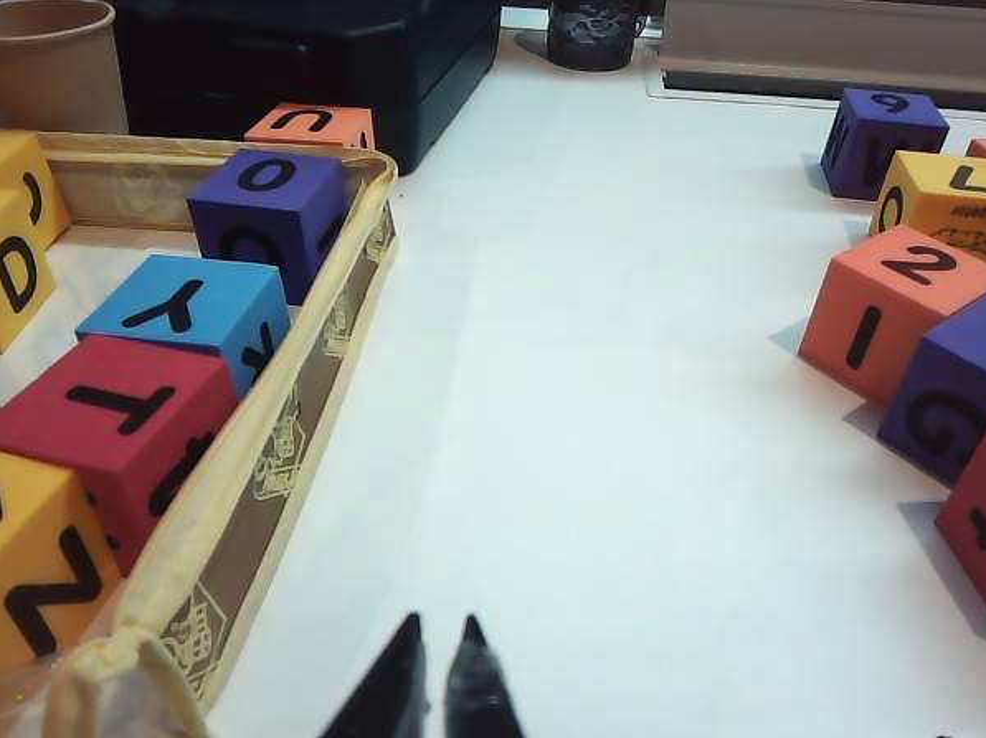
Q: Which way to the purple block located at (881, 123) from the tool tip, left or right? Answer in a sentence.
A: The side of the gripper that the purple block located at (881, 123) is on is the right.
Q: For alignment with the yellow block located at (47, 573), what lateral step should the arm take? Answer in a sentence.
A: For the fingers to line up with the yellow block located at (47, 573), the hand should shift 11.4 centimeters left.
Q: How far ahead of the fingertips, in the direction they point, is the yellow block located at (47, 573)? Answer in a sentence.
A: In the pointing direction, the distance still to close between the jaws and the yellow block located at (47, 573) is 7.8 centimeters.
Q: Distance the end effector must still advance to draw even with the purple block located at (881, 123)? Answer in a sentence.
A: The axial distance from the jaws to the purple block located at (881, 123) is 37.3 centimeters.
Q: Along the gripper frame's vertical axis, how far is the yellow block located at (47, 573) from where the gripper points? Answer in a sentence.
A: In the gripper's own frame, the vertical correction needed to align with the yellow block located at (47, 573) is 6.9 centimeters down.
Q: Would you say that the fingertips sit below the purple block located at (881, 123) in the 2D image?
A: Yes.
